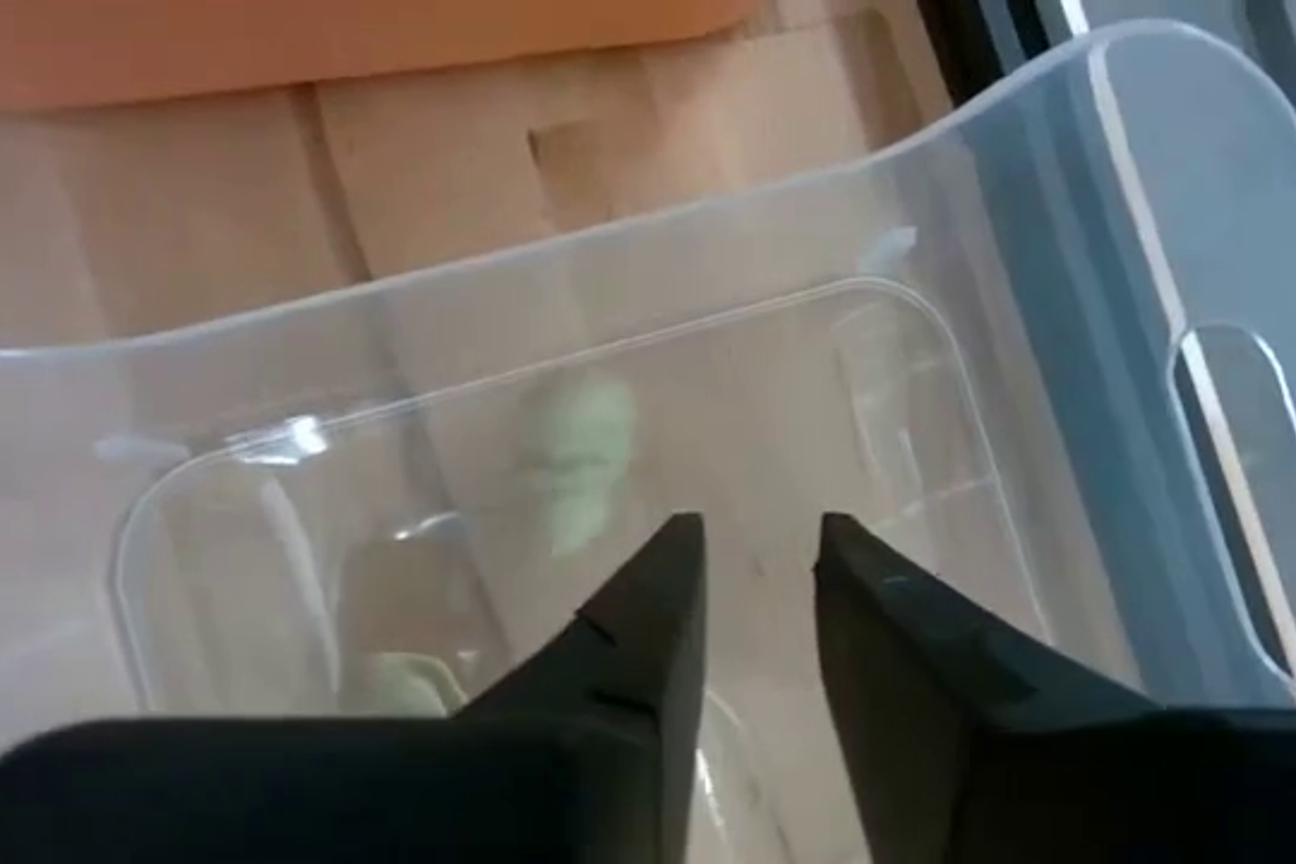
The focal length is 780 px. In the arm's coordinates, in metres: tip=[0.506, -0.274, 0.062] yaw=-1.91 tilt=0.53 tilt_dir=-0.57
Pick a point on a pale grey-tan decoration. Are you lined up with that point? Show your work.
Pale grey-tan decoration: at (572, 457)
Going straight down, the gripper lands at: (716, 557)
Offset right in the picture ~ -0.030 m
Offset up in the picture ~ 0.020 m
Picture right, in the arm's axes = (cos(yaw), sin(yaw)) = (cos(-1.91), sin(-1.91)) = (-0.333, -0.943)
Picture up, in the arm's axes = (-sin(yaw), cos(yaw)) = (0.943, -0.333)
Move = offset right * picture right + offset up * picture up = -0.030 * (-0.333, -0.943) + 0.020 * (0.943, -0.333) = (0.029, 0.022) m
Goal = tip + move = (0.506, -0.274) + (0.029, 0.022) = (0.535, -0.252) m
Length of the move = sqrt(0.029**2 + 0.022**2) = 0.036 m
Lined up (within 0.02 m)? 0.036 >= 0.02, so no
